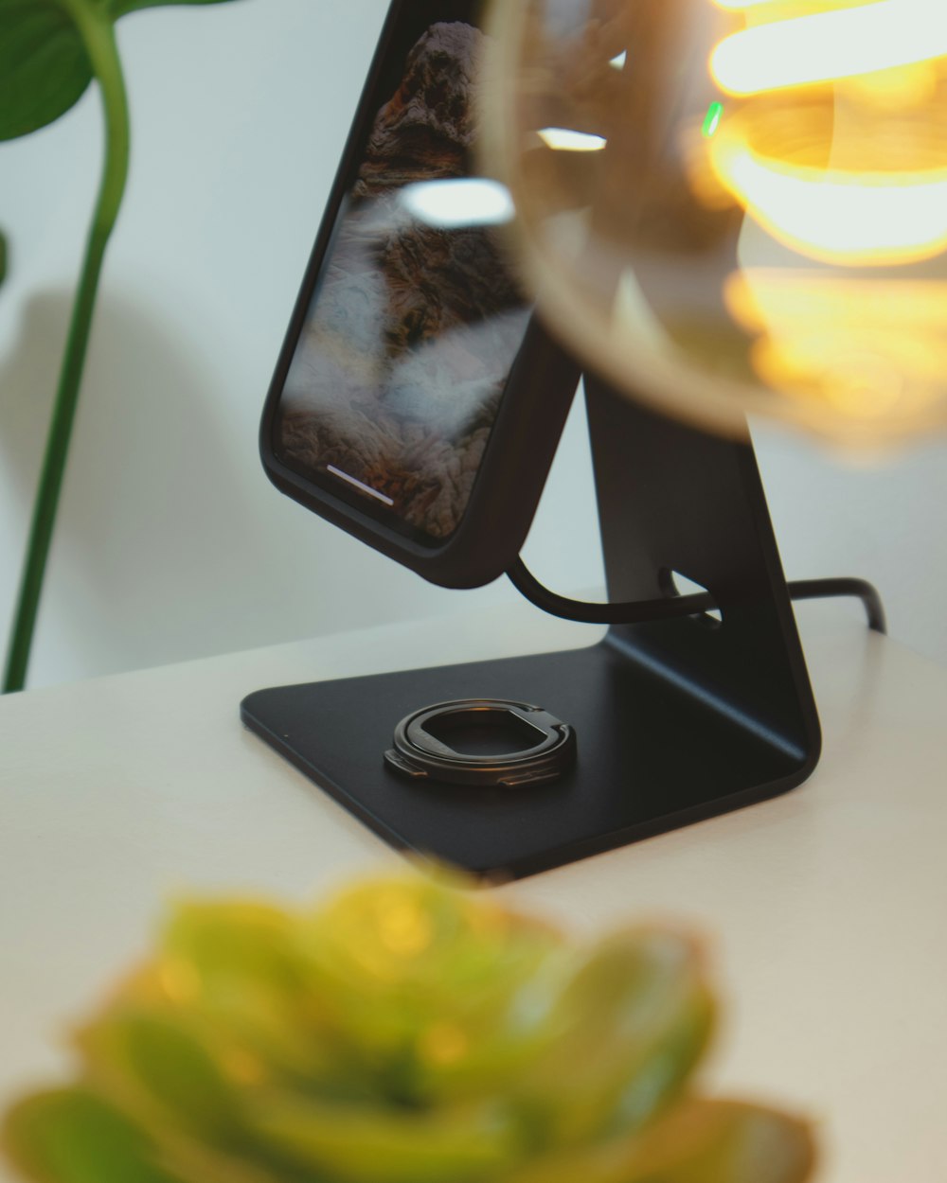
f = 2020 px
Question: What is the maximum extent of the circular metal ring at x=484, y=741? A rough figure will do. Use a full sentence.
Answer: Measured along its longest side, the circular metal ring at x=484, y=741 is about 4 cm.

